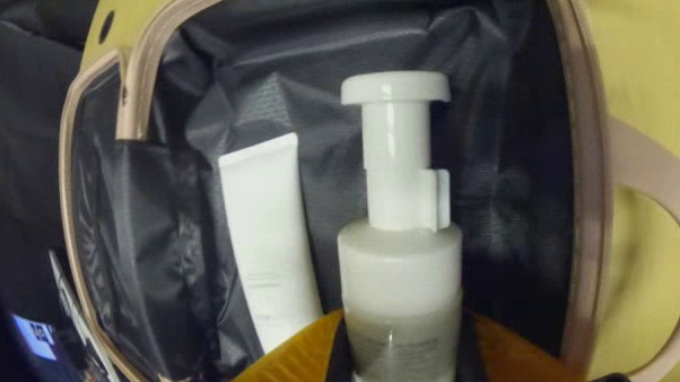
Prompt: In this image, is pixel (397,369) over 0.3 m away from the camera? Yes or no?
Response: no

